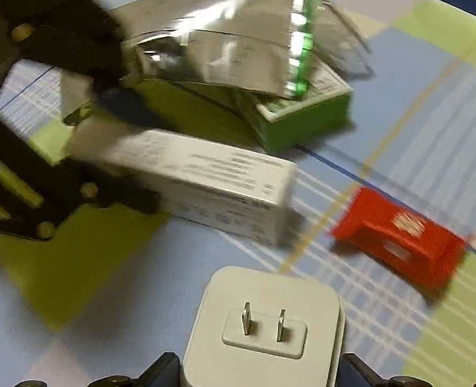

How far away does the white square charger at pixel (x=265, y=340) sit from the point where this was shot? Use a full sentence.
The depth of the white square charger at pixel (x=265, y=340) is 5.1 inches.
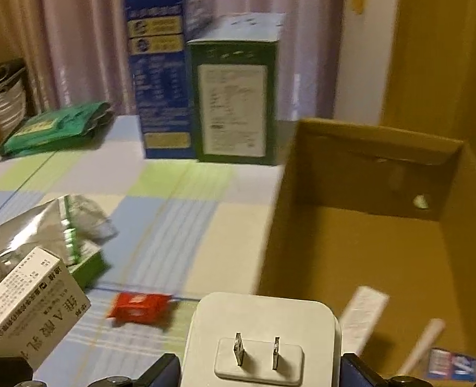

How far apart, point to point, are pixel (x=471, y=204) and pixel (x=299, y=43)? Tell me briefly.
The Euclidean distance from pixel (x=471, y=204) to pixel (x=299, y=43) measures 46.8 inches.
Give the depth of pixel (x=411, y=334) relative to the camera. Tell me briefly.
The depth of pixel (x=411, y=334) is 14.3 inches.
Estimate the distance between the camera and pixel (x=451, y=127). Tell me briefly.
The range from the camera to pixel (x=451, y=127) is 27.9 inches.
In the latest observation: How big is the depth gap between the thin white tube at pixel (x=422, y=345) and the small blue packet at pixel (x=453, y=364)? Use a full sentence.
The difference in camera distance, the thin white tube at pixel (x=422, y=345) minus the small blue packet at pixel (x=453, y=364), is 1.9 inches.
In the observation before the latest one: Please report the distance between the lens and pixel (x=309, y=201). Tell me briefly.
Measured from the camera, pixel (x=309, y=201) is 8.3 inches away.
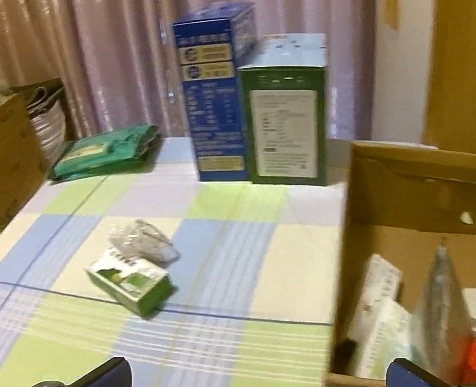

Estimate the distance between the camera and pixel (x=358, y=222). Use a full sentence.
From the viewpoint of this photo, pixel (x=358, y=222) is 21.4 inches away.
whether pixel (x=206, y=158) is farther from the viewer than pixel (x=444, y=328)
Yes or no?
yes
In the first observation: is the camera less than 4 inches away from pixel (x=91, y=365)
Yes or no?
no
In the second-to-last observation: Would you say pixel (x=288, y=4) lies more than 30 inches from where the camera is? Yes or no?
yes
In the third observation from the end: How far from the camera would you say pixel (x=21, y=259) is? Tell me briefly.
The distance from the camera to pixel (x=21, y=259) is 8.2 inches.
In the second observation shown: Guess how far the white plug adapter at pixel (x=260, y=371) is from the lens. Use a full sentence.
Along the camera's viewing axis, the white plug adapter at pixel (x=260, y=371) is 4.2 inches out.
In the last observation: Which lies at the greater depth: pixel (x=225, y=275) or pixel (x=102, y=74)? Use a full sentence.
When pixel (x=225, y=275) and pixel (x=102, y=74) are compared by camera distance, the farther is pixel (x=102, y=74).
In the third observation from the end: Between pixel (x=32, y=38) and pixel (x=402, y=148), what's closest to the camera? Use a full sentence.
From the camera's viewpoint, the closer of pixel (x=32, y=38) and pixel (x=402, y=148) is pixel (x=32, y=38).
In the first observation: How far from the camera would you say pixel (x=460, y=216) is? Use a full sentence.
Seen from the camera, pixel (x=460, y=216) lies at a depth of 7.7 inches.
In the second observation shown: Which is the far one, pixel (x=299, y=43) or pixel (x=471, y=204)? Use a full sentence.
Measured from the camera, the farther of pixel (x=299, y=43) and pixel (x=471, y=204) is pixel (x=299, y=43).
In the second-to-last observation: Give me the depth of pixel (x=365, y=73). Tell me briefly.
Pixel (x=365, y=73) lies at roughly 35.8 inches from the camera.
